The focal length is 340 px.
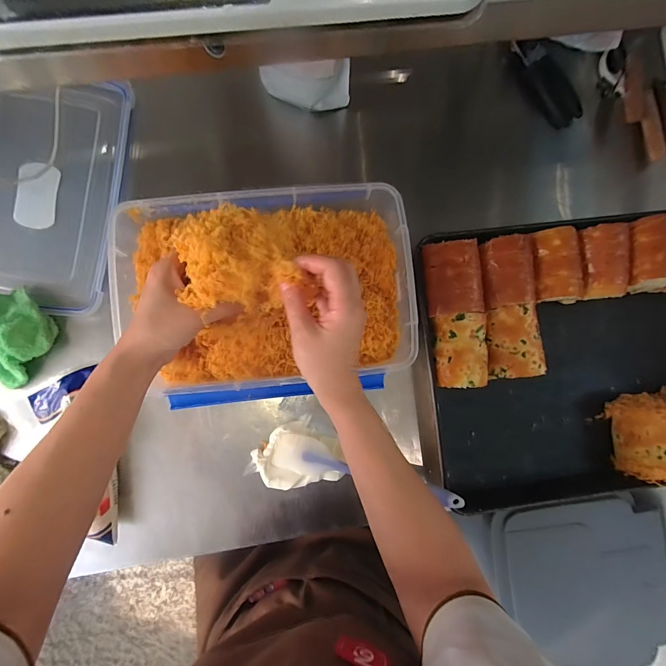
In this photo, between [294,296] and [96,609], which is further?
[96,609]

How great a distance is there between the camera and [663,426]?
0.482m

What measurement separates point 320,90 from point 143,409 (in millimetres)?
544

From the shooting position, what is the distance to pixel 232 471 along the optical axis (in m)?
0.491

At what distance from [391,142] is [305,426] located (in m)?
0.806

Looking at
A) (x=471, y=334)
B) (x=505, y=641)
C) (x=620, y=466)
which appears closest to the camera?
(x=505, y=641)

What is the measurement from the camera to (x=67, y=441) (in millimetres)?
269

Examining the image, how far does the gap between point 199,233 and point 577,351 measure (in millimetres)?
575

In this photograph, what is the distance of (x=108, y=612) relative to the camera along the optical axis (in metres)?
1.216

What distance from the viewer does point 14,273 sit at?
50.8cm

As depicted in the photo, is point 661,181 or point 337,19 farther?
point 661,181

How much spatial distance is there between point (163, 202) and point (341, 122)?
349 millimetres

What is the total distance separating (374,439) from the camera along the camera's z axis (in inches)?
12.01

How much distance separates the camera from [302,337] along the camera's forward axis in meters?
0.298

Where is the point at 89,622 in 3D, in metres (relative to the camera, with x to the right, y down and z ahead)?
(-0.941, 1.121, 1.213)

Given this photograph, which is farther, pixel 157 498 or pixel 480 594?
pixel 157 498

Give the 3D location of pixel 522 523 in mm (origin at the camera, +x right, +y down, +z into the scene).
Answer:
(427, 434, 749)

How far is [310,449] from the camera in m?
0.487

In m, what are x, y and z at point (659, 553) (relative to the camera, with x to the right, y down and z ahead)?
(0.739, 0.504, 0.755)

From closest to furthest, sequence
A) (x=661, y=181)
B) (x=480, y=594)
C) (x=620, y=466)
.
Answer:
(x=480, y=594), (x=620, y=466), (x=661, y=181)

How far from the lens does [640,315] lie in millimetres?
577

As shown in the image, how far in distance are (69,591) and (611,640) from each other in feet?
5.812

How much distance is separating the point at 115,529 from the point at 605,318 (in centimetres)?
81.5
